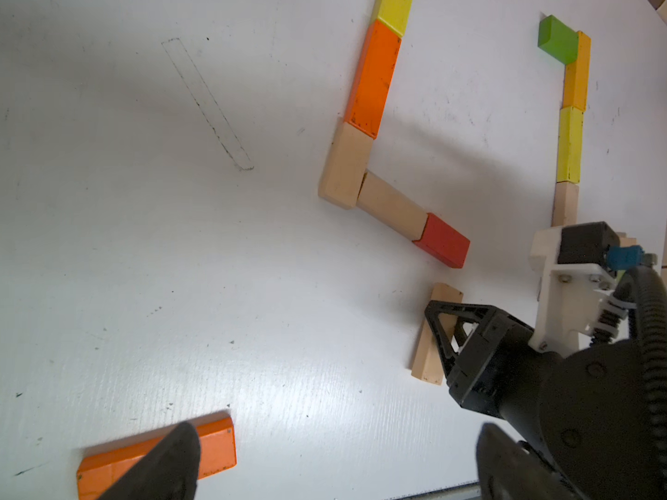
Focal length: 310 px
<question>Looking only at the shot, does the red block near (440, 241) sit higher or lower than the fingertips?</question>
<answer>In the shot, the red block near (440, 241) appears higher than the fingertips.</answer>
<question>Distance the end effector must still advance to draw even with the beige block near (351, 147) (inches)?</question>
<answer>About 7.9 in.</answer>
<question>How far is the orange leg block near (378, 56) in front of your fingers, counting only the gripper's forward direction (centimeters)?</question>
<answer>The orange leg block near (378, 56) is 24.3 cm ahead.</answer>
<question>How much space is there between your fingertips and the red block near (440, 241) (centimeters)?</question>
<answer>My estimate: 23.4 cm.</answer>
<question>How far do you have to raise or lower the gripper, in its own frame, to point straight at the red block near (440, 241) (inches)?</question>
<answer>The gripper's vertical error to the red block near (440, 241), expressed in its own frame, is 1.1 in down.</answer>
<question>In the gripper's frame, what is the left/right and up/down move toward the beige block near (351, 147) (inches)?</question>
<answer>The sideways and vertical offset from the gripper's axis to the beige block near (351, 147) is 0.4 in right and 2.1 in up.</answer>
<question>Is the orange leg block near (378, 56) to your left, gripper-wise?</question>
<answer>No.</answer>
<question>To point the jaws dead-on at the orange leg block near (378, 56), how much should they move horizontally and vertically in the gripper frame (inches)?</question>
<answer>The alignment correction needed for the orange leg block near (378, 56) in gripper coordinates is 1.4 in right and 4.6 in up.</answer>
